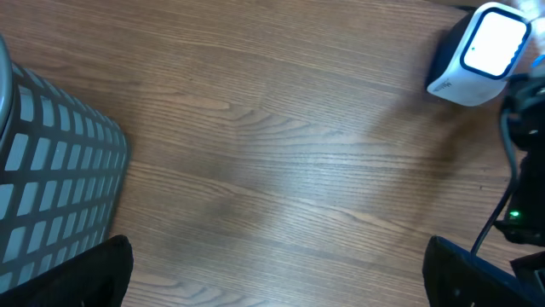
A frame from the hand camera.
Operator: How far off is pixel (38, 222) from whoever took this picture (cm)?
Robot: 23.2 cm
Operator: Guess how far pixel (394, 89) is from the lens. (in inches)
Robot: 18.0 in
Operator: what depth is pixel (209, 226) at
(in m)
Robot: 0.428 m
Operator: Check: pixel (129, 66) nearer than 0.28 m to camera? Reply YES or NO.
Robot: NO
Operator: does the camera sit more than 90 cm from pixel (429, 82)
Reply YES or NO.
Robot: NO
